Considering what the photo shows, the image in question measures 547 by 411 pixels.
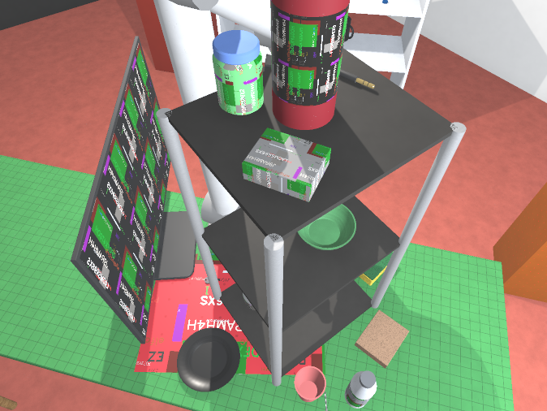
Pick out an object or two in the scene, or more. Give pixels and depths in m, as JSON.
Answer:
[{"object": "monitor", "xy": [133, 208], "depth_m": 0.858}, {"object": "box", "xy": [381, 339], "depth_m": 0.939}, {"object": "bowl", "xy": [330, 229], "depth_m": 0.788}, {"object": "bottle", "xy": [360, 389], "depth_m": 0.780}]

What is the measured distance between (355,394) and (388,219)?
1272mm

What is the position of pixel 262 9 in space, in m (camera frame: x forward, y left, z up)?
(0.666, 0.018, 0.327)

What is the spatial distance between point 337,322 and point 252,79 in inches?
26.70

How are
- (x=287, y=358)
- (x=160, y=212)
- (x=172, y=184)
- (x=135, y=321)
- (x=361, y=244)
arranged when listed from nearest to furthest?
(x=361, y=244) → (x=135, y=321) → (x=287, y=358) → (x=160, y=212) → (x=172, y=184)

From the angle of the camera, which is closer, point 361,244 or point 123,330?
point 361,244

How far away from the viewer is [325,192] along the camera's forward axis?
0.469 meters

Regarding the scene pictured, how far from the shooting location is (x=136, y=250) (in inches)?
34.07

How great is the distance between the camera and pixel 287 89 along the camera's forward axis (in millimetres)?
492

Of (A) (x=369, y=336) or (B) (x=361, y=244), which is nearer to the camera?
(B) (x=361, y=244)

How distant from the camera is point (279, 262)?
44.8 centimetres

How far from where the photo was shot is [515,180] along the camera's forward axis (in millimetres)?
2103

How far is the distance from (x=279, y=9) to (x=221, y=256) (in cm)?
46.6

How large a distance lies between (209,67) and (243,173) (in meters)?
0.285

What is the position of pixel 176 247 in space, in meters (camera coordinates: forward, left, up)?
(1.117, 0.269, -0.117)

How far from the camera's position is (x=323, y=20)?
41.6 centimetres

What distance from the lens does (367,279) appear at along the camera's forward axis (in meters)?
1.039

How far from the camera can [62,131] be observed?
7.749 feet
